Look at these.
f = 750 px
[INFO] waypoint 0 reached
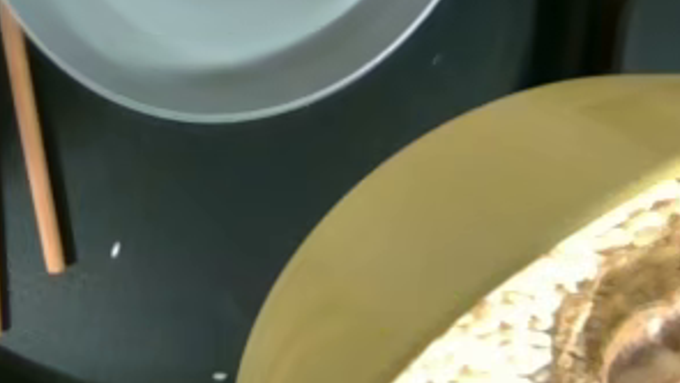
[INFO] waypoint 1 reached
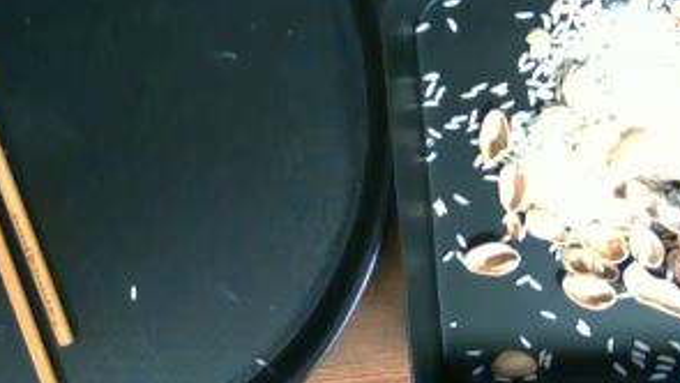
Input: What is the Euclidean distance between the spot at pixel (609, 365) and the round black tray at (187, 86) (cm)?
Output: 22.0 centimetres.
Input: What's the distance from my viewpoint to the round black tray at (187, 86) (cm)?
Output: 34.7 centimetres.
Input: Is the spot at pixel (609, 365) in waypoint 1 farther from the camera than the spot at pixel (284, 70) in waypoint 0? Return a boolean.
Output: True
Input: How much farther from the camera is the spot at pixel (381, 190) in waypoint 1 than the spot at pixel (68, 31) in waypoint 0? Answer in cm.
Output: 5.9 centimetres.
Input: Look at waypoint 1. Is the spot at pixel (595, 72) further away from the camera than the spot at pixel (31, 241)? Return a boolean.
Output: False
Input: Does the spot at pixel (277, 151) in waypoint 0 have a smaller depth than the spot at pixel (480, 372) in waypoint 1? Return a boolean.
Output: True
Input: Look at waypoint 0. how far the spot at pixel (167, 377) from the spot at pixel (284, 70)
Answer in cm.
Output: 14.3 centimetres.
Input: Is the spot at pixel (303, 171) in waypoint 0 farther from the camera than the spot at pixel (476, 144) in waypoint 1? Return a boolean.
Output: False
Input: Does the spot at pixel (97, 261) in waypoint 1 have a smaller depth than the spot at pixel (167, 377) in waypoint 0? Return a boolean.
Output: False
